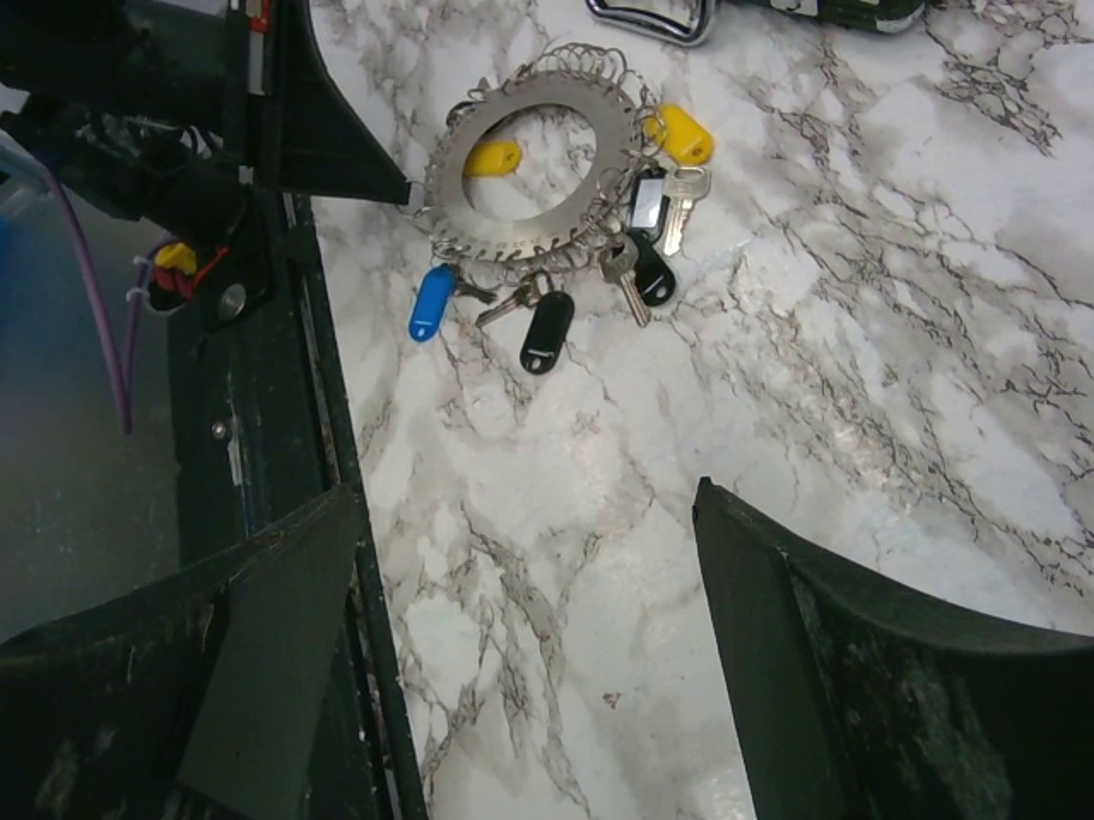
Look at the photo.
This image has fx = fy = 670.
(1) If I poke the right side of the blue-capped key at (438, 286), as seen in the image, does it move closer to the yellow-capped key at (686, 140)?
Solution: no
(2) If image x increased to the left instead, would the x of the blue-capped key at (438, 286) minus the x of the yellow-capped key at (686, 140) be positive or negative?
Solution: positive
